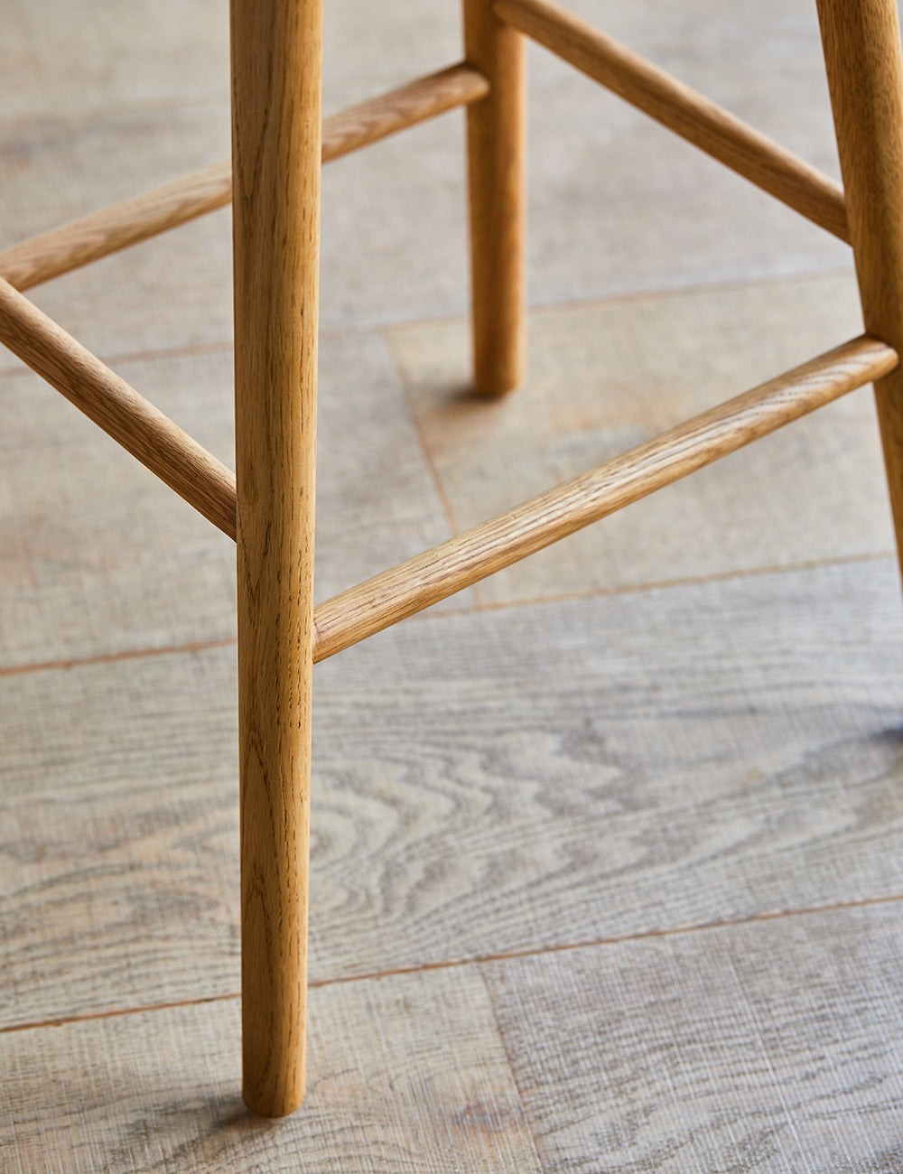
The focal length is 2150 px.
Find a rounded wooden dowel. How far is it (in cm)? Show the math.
Location: (591, 496)
Opposite edges: (313, 646), (891, 350)
Apparent span = √((891 − 313)² + (646 − 350)²) = 649 px
Physical span ≈ 31.0 cm
Depth = focal length × physical span / apparent span = 2150 × 31.0 / 649 = 102.7 cm
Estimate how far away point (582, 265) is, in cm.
152.3
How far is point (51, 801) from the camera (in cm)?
116.9
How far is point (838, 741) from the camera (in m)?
1.22
